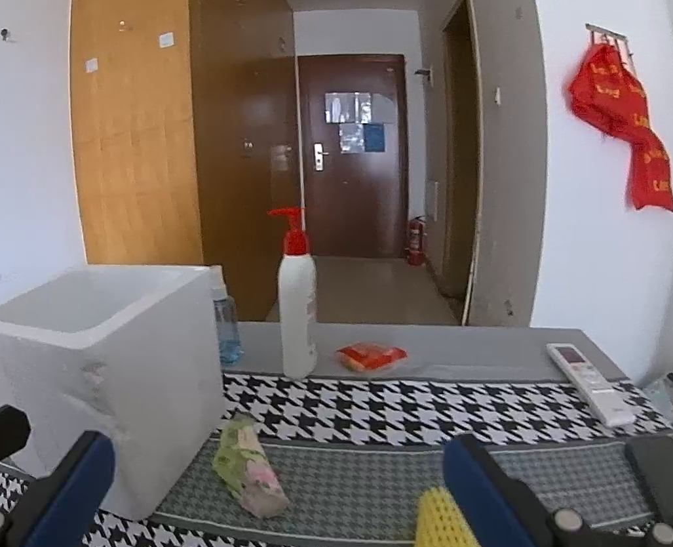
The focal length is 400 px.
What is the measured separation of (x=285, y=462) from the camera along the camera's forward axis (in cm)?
32.6

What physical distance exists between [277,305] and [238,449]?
8.177ft

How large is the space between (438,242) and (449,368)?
277.9cm

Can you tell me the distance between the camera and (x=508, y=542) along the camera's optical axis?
6.6 centimetres

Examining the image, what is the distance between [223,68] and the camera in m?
1.641

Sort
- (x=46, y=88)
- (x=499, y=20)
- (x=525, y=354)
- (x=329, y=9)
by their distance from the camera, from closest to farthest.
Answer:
1. (x=525, y=354)
2. (x=46, y=88)
3. (x=499, y=20)
4. (x=329, y=9)

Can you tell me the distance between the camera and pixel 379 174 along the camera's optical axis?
3812mm

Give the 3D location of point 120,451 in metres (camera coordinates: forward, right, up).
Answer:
(0.219, -0.142, -0.117)

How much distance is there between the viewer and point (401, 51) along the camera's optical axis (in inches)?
136.06

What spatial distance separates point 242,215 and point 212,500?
1843 millimetres

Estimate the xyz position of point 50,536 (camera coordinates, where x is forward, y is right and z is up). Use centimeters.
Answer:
(5.4, -5.8, -5.4)

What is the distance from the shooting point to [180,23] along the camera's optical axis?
1245mm

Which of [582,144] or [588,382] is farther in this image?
[582,144]

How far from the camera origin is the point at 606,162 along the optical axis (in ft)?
3.878

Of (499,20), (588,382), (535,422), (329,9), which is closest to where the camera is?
(535,422)

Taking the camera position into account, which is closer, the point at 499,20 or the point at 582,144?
the point at 582,144

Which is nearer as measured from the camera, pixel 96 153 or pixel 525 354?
pixel 525 354

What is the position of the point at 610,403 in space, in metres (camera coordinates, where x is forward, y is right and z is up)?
(0.370, 0.326, -0.135)

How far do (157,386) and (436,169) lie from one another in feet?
10.546

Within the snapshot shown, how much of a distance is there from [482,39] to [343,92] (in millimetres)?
2084

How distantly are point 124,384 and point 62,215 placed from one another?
1532 mm

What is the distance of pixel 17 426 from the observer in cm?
10.8

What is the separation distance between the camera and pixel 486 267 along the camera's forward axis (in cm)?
195.5
